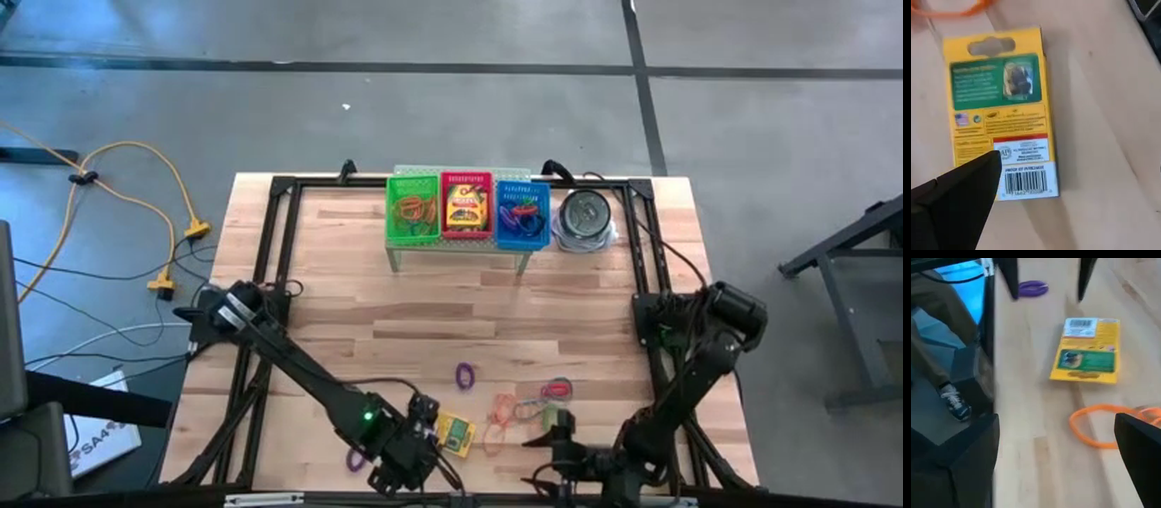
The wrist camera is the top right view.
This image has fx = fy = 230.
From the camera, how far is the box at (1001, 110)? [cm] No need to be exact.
Depth: 16 cm.
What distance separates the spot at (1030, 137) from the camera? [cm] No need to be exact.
Somewhere near 16 cm.
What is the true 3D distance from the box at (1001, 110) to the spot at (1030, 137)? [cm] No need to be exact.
About 3 cm apart.
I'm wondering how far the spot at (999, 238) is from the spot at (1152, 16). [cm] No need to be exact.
About 19 cm apart.
